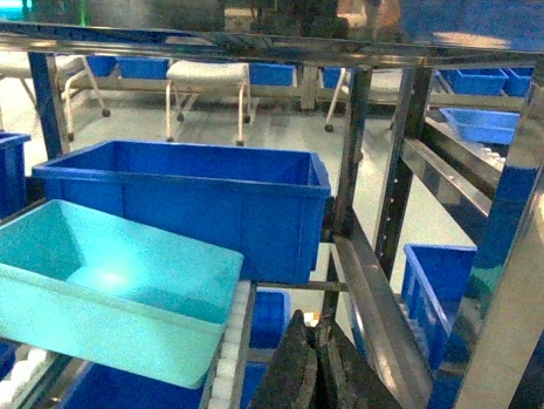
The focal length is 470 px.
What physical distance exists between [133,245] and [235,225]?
16.9 cm

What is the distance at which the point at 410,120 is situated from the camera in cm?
97.2

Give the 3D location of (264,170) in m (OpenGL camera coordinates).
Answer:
(-0.017, 0.080, -1.107)

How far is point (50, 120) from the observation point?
103.5 centimetres

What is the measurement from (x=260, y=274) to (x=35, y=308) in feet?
1.199

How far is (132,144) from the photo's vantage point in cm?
109.9

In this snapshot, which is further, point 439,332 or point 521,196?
point 439,332

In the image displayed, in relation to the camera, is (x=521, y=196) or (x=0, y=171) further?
(x=0, y=171)

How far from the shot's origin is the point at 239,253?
75.9 cm

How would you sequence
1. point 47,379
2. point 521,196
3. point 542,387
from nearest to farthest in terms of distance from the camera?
point 521,196 → point 542,387 → point 47,379

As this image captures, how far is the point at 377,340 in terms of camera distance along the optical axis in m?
0.640

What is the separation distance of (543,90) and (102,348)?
51.8 centimetres

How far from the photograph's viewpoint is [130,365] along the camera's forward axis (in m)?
0.558

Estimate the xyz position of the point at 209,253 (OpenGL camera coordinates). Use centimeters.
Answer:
(-10.0, -7.9, -75.5)

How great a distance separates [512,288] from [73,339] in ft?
1.592

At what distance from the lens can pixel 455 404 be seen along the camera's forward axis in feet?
1.049

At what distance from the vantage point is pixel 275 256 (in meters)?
0.793

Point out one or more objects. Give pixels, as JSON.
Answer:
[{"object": "bin", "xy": [97, 290]}]
